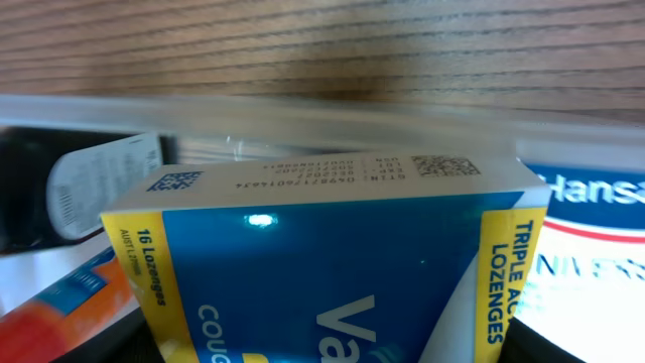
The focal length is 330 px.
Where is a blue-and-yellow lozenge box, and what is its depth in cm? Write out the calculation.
Pixel: (333, 272)
Edges: (117, 255), (533, 255)
Span in pixels = 533 - 117 = 416 px
Real span ≈ 7.5 cm
Depth = focal length · real span / span in pixels = 330 · 7.5 / 416 = 5.9 cm
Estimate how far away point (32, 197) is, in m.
0.113
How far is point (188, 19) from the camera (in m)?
0.151
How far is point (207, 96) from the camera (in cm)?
16.1
